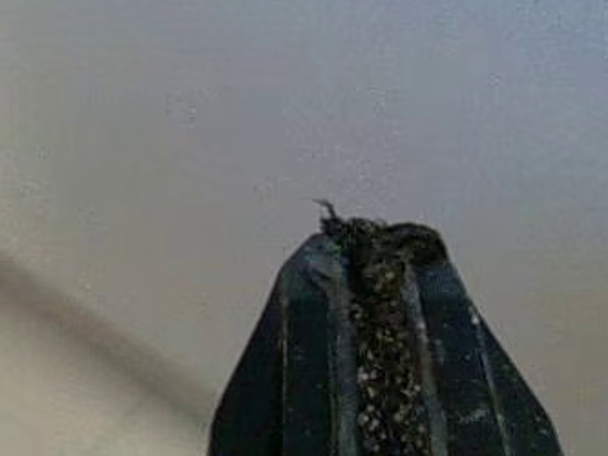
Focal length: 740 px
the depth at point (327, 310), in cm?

8.5 cm, roughly.

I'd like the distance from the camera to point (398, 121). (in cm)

Its depth is about 48.0 cm.

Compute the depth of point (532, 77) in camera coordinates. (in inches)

Depth: 16.2 in.

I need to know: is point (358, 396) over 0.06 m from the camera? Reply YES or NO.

YES

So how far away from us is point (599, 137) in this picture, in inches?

Approximately 16.0 in.

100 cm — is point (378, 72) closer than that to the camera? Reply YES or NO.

YES

